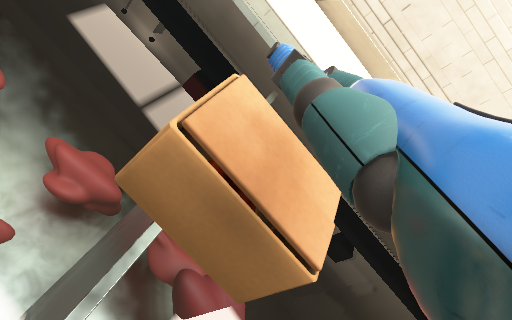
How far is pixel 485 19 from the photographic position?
6.879 ft

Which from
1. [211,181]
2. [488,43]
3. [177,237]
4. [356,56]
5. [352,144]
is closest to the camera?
[352,144]

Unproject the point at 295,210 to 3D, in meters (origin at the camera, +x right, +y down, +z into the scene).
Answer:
(0.027, 0.034, 0.222)

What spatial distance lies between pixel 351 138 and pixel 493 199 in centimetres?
4.0

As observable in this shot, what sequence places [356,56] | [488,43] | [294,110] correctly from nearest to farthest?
[294,110] < [356,56] < [488,43]

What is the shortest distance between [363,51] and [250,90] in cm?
67.9

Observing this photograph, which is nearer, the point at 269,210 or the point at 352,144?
the point at 352,144

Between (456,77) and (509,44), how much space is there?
0.339 m

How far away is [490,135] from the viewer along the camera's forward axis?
0.065m

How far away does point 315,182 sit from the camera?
0.259 metres

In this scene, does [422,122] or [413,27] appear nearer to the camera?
[422,122]

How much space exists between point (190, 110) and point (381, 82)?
0.126 metres

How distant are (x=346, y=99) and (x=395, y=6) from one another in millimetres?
2539

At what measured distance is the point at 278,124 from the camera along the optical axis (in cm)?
26.1

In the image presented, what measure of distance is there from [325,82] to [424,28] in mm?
2557

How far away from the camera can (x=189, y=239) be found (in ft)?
0.786

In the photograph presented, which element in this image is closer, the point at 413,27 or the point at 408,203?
the point at 408,203

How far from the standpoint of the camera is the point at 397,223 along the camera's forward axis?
0.240ft

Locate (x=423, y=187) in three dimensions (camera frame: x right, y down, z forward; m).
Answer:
(0.034, 0.006, 0.067)

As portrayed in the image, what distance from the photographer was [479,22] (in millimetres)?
2115

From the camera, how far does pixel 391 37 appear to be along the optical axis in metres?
2.339

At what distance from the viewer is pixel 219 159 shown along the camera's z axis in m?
0.196

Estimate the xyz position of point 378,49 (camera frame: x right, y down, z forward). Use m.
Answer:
(0.306, -0.276, 0.821)
